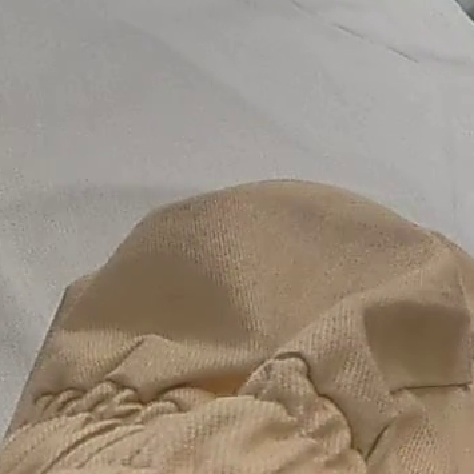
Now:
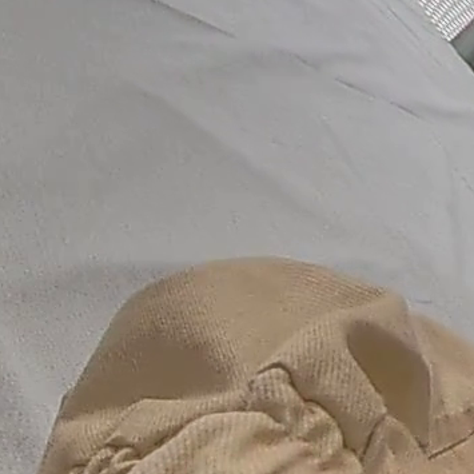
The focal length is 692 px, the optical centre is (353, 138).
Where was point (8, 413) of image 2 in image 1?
[4, 317]
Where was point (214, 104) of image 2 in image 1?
[208, 43]
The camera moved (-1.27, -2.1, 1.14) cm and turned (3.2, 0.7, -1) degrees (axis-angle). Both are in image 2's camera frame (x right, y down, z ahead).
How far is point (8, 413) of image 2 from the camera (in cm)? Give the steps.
In image 1: (4, 317)
Lens distortion: too large to triangulate
Depth by eye ~ 23.3 cm
